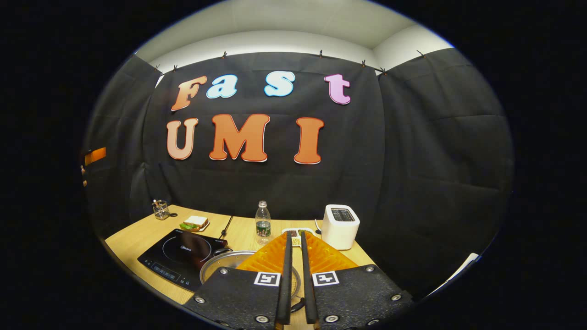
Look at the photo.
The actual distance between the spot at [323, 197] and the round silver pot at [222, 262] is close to 749 mm.
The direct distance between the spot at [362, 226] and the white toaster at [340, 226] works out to 587 mm.
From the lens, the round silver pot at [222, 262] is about 325 mm away.
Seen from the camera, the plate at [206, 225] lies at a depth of 588 mm.
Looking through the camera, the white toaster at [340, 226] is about 492 mm away.
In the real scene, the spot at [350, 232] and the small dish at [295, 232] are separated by 268 mm, point to point.
